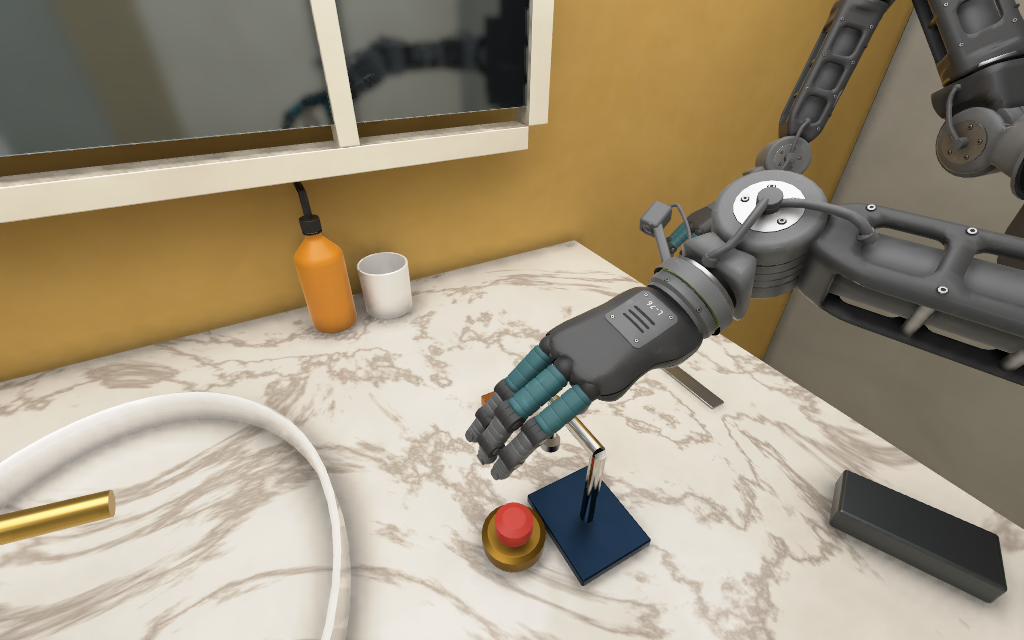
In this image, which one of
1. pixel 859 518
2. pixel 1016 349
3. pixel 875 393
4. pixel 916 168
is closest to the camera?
pixel 1016 349

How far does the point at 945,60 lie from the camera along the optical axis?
652 millimetres

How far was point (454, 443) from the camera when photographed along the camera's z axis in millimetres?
599

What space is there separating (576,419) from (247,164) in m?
0.554

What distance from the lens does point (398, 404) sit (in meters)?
0.656

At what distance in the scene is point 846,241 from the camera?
284mm

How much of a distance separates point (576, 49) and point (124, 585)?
1022mm

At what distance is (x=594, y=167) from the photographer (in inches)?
40.69

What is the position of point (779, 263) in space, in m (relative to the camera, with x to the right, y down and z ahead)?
(0.181, -0.038, 0.307)

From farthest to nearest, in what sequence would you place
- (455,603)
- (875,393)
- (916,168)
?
1. (875,393)
2. (916,168)
3. (455,603)

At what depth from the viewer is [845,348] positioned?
1.740 m

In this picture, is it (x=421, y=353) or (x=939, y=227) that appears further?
(x=421, y=353)

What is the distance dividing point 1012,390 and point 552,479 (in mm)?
1650

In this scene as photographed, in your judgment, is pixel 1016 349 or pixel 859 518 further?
pixel 859 518

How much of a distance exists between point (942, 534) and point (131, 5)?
103.6 cm

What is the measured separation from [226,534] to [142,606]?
8.4 cm

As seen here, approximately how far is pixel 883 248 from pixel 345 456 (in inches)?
22.77

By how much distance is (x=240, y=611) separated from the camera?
43.2 centimetres

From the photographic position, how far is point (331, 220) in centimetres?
80.4

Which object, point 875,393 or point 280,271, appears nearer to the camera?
point 280,271

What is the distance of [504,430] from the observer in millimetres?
299

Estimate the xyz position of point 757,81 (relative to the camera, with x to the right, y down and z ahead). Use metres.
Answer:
(0.624, -0.606, 1.151)

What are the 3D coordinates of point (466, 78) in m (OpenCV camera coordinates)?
(-0.072, -0.380, 0.712)
